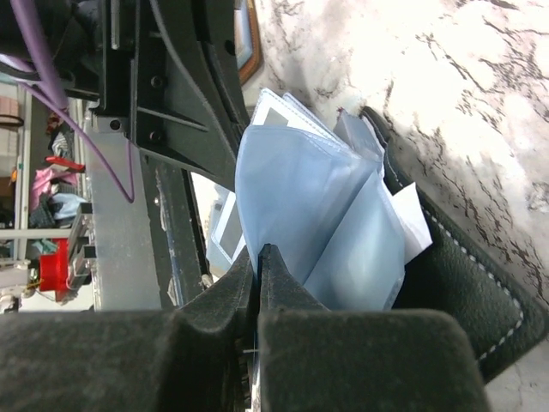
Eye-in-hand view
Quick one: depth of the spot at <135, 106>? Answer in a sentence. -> The estimated depth of the spot at <135, 106> from the camera is 7.3 in.
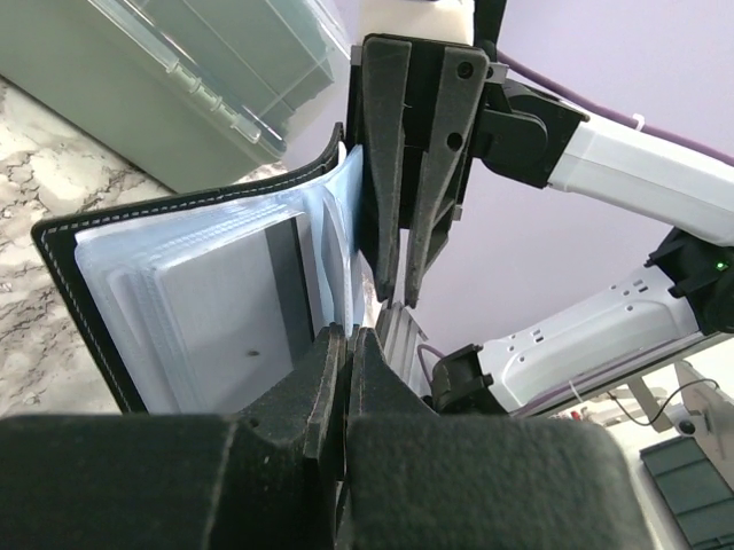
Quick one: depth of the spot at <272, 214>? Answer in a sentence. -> The estimated depth of the spot at <272, 214> from the camera is 5.9 in.
